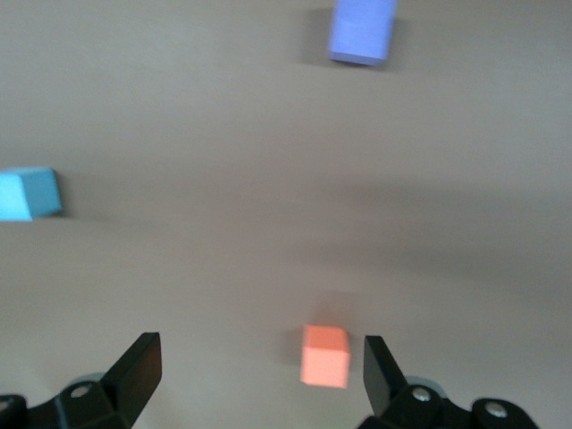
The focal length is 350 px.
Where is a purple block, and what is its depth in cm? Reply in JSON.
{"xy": [363, 31], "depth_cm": 37.5}
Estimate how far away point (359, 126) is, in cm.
46.1
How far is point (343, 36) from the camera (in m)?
0.38
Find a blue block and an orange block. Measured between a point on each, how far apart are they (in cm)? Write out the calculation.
Blue block: at (29, 193), depth ≈ 46.4 cm
Orange block: at (324, 355), depth ≈ 50.3 cm
Gap across the image ≈ 46.6 cm
Depth gap = 50.3 - 46.4 = 3.9 cm
Distance = √(gap across the image² + depth gap²) = √(46.6² + 3.9²) = 46.8 cm
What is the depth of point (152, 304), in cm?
56.0
